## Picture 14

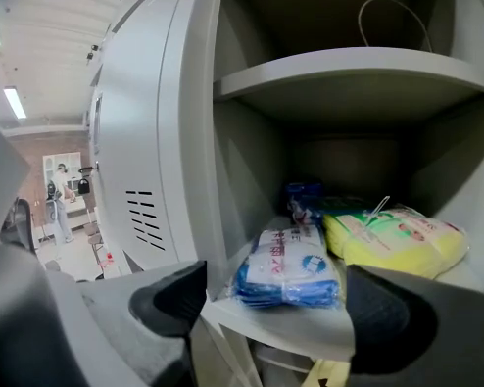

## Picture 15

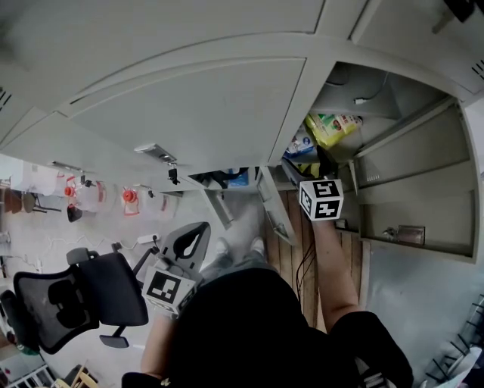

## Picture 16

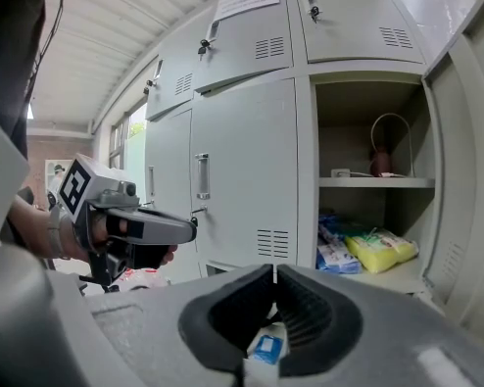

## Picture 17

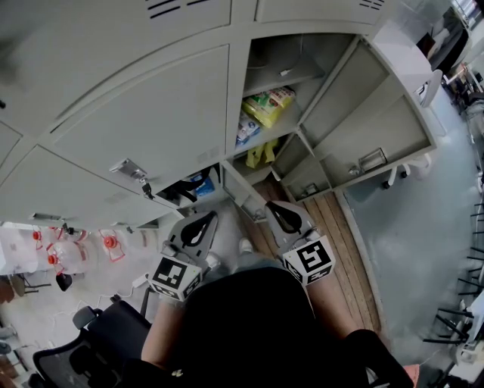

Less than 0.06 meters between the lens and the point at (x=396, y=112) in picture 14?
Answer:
No.
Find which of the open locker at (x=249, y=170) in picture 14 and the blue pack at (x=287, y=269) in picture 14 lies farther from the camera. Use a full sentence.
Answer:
Of the two, the open locker at (x=249, y=170) in picture 14 and the blue pack at (x=287, y=269) in picture 14, the farther is the open locker.
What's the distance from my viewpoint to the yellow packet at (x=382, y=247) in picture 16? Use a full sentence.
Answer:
The estimated depth of the yellow packet at (x=382, y=247) in picture 16 from the camera is 0.240 meters.
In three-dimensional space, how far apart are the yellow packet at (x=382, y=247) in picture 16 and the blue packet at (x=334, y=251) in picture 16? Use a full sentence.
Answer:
The yellow packet at (x=382, y=247) in picture 16 and the blue packet at (x=334, y=251) in picture 16 are 0.120 meters apart.
